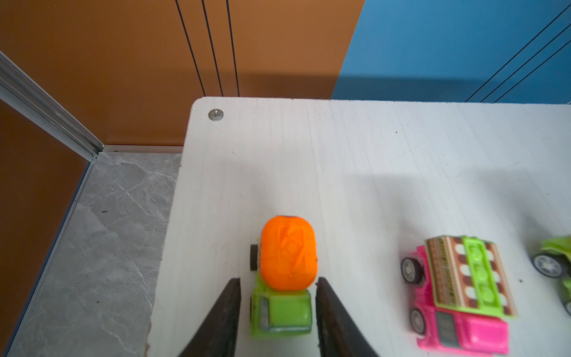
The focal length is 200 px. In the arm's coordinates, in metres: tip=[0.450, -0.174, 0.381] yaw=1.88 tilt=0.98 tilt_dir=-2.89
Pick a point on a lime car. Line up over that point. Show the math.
Lime car: pixel (282, 322)
Spot straight below the gripper: (276, 290)
Error right in the image ~ 0.001 m
Error up in the image ~ -0.011 m
Image right, in the arm's axes = (cos(yaw), sin(yaw)) = (cos(1.88), sin(1.88)) = (-0.304, 0.953)
Image up, in the arm's axes = (-sin(yaw), cos(yaw)) = (-0.953, -0.304)
Move = error right * image right + error up * image up = 0.001 * (-0.304, 0.953) + (-0.011) * (-0.953, -0.304) = (0.010, 0.004) m
Target = tip + move = (0.450, -0.174) + (0.010, 0.004) = (0.460, -0.170) m
Distance to move = sqrt(0.010**2 + 0.004**2) = 0.011 m
Lined up before the move (within 0.02 m)? 0.011 < 0.02, so yes
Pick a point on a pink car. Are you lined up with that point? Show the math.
Pink car: pixel (461, 332)
Spot straight below the gripper: (276, 290)
Error right in the image ~ 0.077 m
Error up in the image ~ -0.015 m
Image right, in the arm's axes = (cos(yaw), sin(yaw)) = (cos(1.88), sin(1.88)) = (-0.304, 0.953)
Image up, in the arm's axes = (-sin(yaw), cos(yaw)) = (-0.953, -0.304)
Move = error right * image right + error up * image up = 0.077 * (-0.304, 0.953) + (-0.015) * (-0.953, -0.304) = (-0.009, 0.078) m
Target = tip + move = (0.450, -0.174) + (-0.009, 0.078) = (0.441, -0.096) m
Distance to move = sqrt((-0.009)**2 + 0.078**2) = 0.079 m
Lined up (within 0.02 m)? 0.079 >= 0.02, so no
